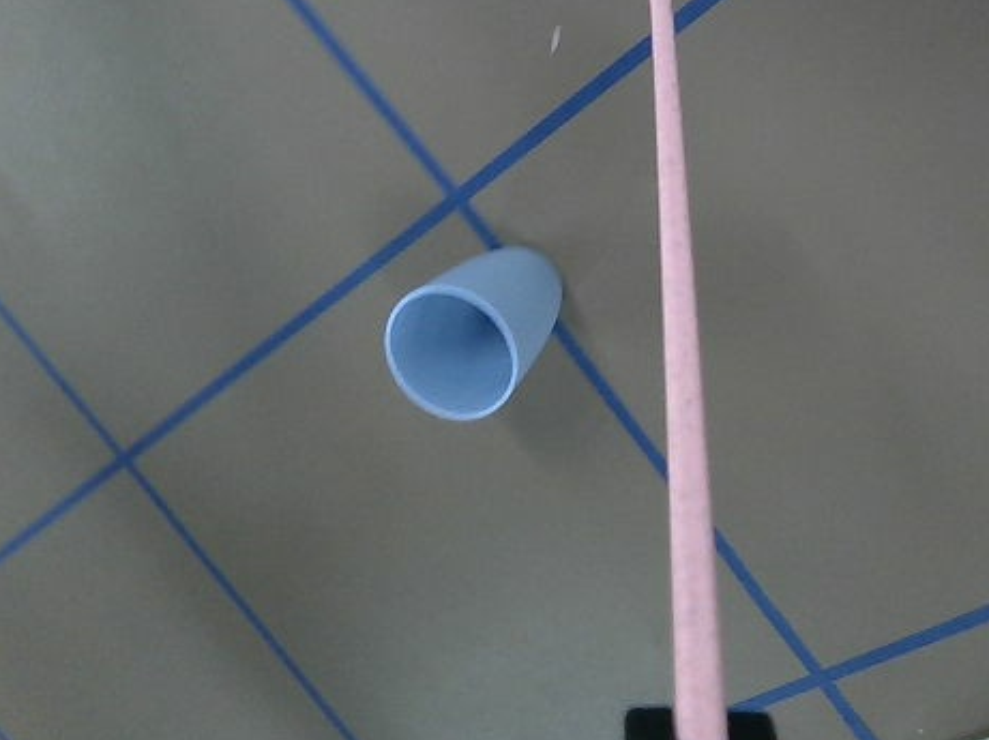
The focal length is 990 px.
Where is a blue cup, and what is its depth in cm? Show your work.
Pixel: (468, 333)
Edges: (416, 403), (522, 250)
Size in the image = sqrt((522 - 416)**2 + (403 - 250)**2) = 186 px
Physical size ~ 11.1 cm
Distance from the camera = focal length * physical size / size in the image = 990 * 11.1 / 186 = 59.1 cm
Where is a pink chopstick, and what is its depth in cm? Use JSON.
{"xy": [702, 713], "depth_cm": 13.4}
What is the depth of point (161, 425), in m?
0.776
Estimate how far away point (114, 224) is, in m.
0.725
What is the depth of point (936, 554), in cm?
60.1
